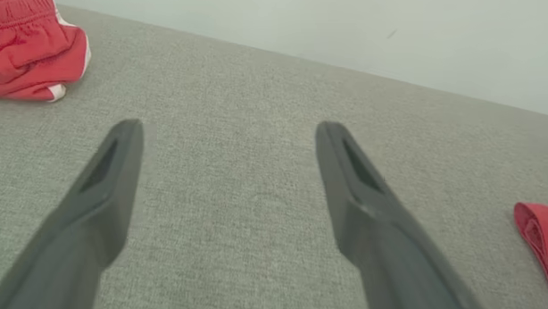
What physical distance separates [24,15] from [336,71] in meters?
0.30

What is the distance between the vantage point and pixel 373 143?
0.34 metres

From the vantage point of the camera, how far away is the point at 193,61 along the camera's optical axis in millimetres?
383

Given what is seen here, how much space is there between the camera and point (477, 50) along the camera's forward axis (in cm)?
68.1

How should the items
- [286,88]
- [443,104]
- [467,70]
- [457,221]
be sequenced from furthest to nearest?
1. [467,70]
2. [443,104]
3. [286,88]
4. [457,221]

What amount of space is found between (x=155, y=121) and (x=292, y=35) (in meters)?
0.40

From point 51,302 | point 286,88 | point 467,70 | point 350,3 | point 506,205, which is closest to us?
point 51,302

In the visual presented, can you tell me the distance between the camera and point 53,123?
0.26m

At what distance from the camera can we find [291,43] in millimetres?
653

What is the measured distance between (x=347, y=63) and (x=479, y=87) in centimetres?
21.4

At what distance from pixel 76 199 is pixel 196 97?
25.6cm

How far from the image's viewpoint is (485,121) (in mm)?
452

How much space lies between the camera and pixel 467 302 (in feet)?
0.23

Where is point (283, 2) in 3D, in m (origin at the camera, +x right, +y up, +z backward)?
(0.014, 0.221, -0.617)

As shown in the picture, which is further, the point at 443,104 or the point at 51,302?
the point at 443,104

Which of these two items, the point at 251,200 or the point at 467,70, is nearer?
the point at 251,200

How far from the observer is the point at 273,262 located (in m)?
0.23

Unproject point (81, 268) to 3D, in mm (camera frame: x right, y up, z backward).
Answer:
(-33, -20, -72)

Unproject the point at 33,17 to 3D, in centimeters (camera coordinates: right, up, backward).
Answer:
(-16.2, 9.3, -26.7)

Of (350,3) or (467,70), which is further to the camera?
(467,70)

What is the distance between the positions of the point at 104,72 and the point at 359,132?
0.21 metres

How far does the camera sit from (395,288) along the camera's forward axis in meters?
0.07

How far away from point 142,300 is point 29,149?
11.9cm
